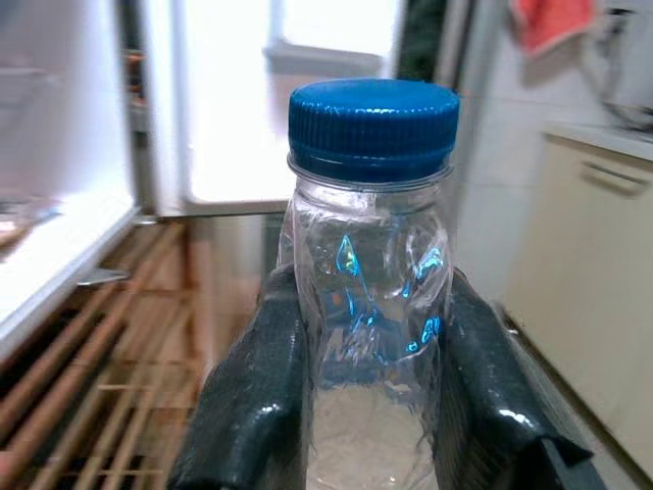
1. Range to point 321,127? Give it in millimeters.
The picture puts point 321,127 at a depth of 65 millimeters.
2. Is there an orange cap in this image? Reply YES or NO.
NO
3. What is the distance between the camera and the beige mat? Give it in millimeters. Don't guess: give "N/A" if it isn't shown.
N/A
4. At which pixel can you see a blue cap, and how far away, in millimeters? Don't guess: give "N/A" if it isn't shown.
373,116, 62 millimeters
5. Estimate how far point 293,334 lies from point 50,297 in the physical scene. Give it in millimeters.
The distance separating point 50,297 and point 293,334 is roughly 435 millimeters.
